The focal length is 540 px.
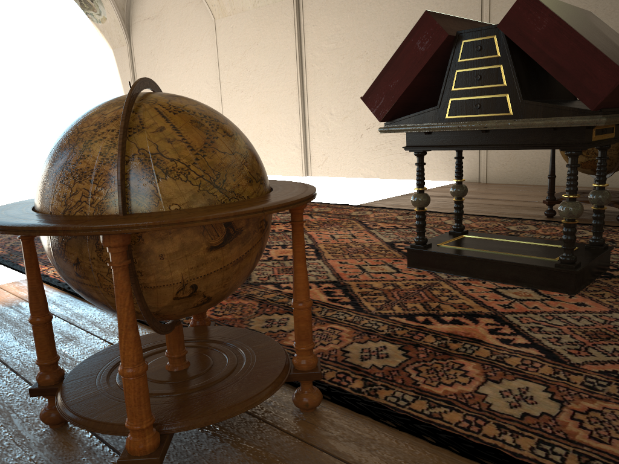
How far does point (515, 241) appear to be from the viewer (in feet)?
14.5

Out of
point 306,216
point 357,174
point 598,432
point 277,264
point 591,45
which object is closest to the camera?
point 598,432

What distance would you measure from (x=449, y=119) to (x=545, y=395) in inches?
85.4

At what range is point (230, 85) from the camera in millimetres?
14680

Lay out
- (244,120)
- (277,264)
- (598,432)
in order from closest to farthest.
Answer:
(598,432)
(277,264)
(244,120)

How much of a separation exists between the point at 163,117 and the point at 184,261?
1.65ft

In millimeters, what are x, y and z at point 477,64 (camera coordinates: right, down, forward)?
(1138, -1207, 3637)

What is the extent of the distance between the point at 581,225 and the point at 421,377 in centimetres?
413

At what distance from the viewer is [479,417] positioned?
2194mm

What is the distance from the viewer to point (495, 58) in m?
3.54

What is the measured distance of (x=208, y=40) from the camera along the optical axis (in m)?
15.1

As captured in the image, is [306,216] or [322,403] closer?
[322,403]

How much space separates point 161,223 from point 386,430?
1.27 meters

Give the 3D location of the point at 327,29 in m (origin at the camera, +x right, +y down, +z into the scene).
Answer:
(0.40, -4.82, 12.14)

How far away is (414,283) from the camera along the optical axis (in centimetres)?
406

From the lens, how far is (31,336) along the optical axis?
3.44 meters

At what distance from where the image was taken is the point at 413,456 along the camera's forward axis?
2.00m

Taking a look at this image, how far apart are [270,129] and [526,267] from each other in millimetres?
10894

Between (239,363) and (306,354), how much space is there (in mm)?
297

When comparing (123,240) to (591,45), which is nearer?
(123,240)

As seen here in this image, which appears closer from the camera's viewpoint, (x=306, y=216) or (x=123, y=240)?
(x=123, y=240)

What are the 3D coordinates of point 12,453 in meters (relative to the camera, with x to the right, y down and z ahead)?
(-1.20, 0.85, 2.17)

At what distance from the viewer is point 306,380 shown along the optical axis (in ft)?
7.56
